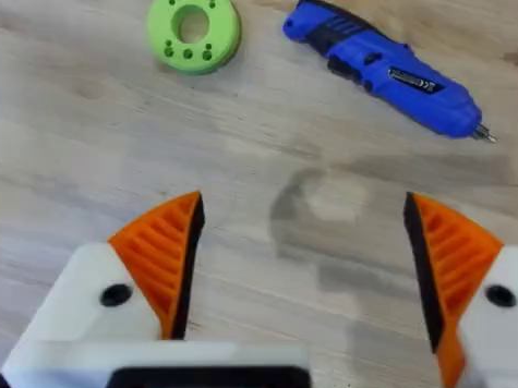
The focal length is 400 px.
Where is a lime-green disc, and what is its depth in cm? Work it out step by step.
Location: (197, 58)
Edge pixels: (149, 37), (239, 37)
Size in the image = 239 - 149 = 90 px
Actual size ≈ 8.7 cm
Depth = focal length * actual size / size in the image = 400 * 8.7 / 90 = 38.7 cm
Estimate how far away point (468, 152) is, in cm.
39.9
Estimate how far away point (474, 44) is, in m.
0.39
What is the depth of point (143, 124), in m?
0.41
